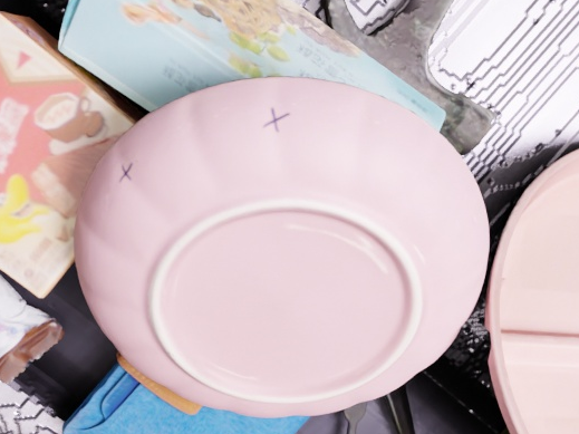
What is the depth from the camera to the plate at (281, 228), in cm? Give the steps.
Edge pixels: (75, 246), (488, 246)
Actual size across the line of sight: about 18.8 cm
Size in the image = 488 - 75 = 413 px
Focal length: about 1020 px
Distance = focal length * actual size / size in the image = 1020 * 18.8 / 413 = 46.4 cm
